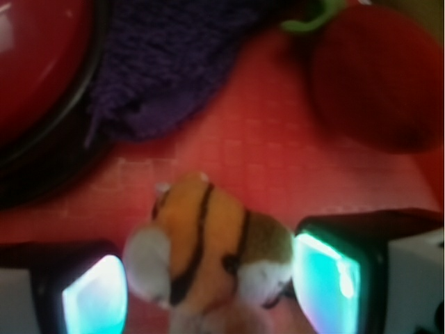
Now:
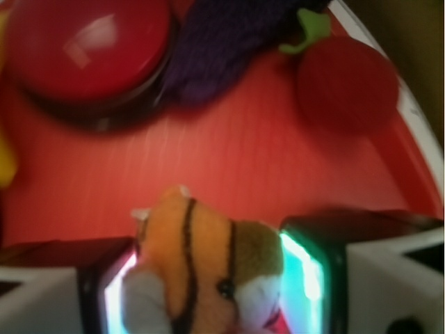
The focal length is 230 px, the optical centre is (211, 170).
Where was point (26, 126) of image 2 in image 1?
out of view
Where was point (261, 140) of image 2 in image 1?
[270, 168]
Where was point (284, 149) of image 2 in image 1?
[302, 176]
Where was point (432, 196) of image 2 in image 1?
out of view
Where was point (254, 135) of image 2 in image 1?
[259, 161]
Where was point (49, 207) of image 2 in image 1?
out of view
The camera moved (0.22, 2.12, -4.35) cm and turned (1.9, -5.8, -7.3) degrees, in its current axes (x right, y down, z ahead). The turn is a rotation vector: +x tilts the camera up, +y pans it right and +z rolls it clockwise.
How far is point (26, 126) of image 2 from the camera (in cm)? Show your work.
Same point in image 1: out of view, so can't triangulate
Depth by eye ≈ 10.6 cm
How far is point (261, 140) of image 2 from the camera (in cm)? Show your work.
Same point in image 1: (270, 168)
Lens distortion: small
With the camera's turn undone = (270, 168) rotated by (-1.9, 5.8, 7.3) degrees = (295, 185)
Disparity in y = 185 − 140 = 45 px
Pixels from centre = 185 − 170 = 15 px
Depth = (focal length × move down − pixels from centre × move ahead) / disparity = (230 × 2.12 − 15 × (-4.35)) / 45 = (487.6 − (-65.25)) / 45 = 552.85 / 45 = 12.3 cm
